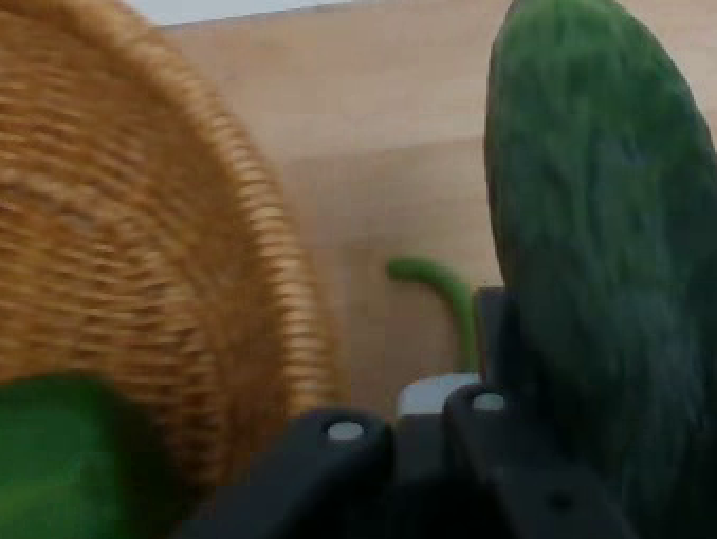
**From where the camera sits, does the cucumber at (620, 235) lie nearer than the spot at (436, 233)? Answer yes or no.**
yes

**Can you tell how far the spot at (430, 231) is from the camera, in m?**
0.33

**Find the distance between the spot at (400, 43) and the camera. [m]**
0.35

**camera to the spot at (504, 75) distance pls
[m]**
0.18

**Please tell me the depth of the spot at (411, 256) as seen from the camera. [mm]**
331

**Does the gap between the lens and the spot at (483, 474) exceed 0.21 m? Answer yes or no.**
no

